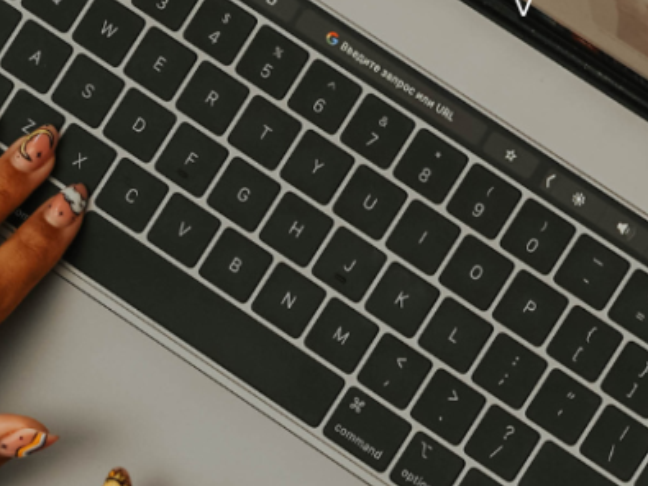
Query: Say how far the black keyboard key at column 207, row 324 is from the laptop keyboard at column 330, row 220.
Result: 4.7 centimeters
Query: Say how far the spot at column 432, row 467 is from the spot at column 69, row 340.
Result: 11.4 centimeters
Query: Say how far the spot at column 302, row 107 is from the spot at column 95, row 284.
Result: 8.2 centimeters
